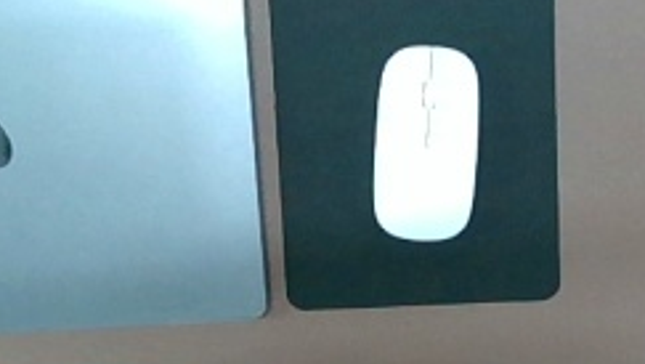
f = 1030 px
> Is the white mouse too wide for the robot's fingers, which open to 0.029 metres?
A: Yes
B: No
A
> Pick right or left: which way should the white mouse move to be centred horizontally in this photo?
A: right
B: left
B
